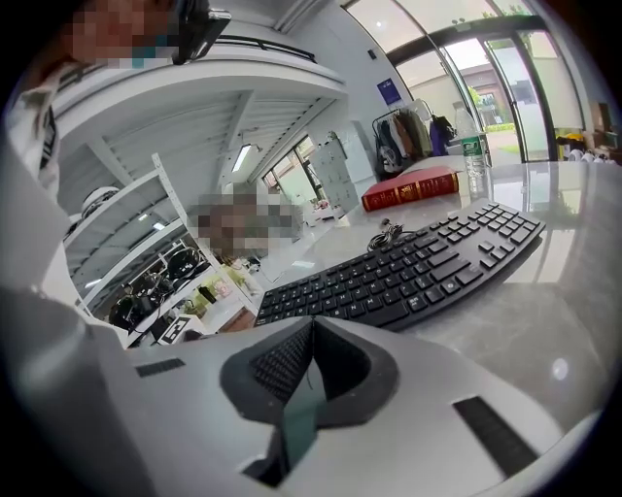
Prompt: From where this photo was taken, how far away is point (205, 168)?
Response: 286.8 centimetres.

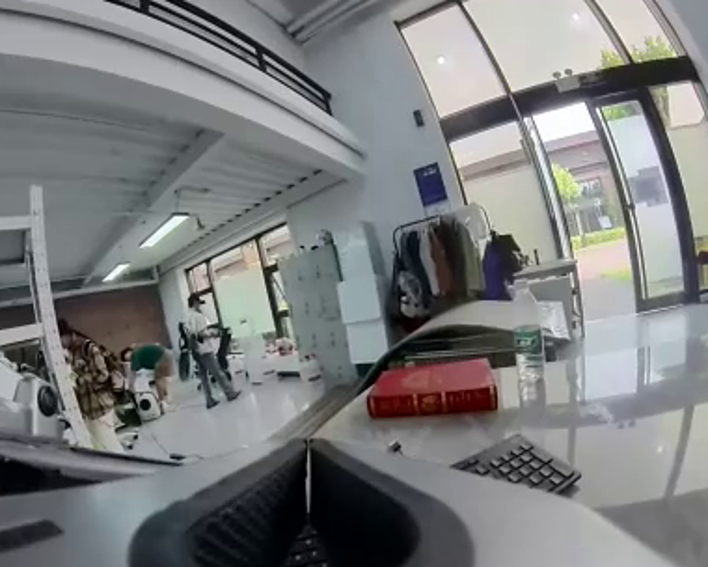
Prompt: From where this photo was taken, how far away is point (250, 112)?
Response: 181.4 centimetres.

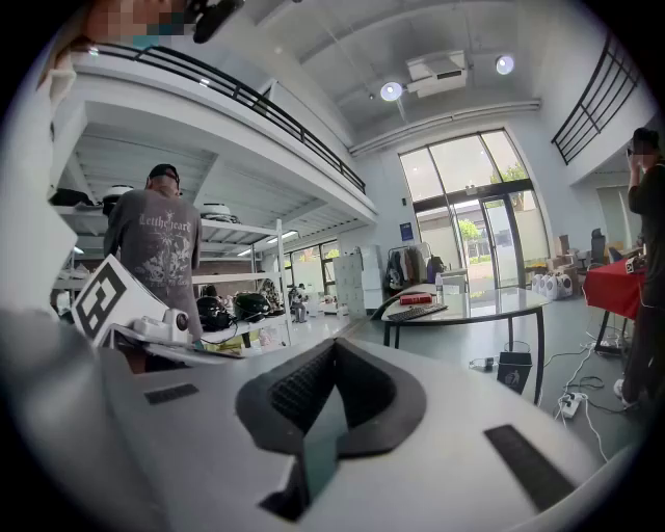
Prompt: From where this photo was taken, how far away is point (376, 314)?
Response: 316.6 centimetres.

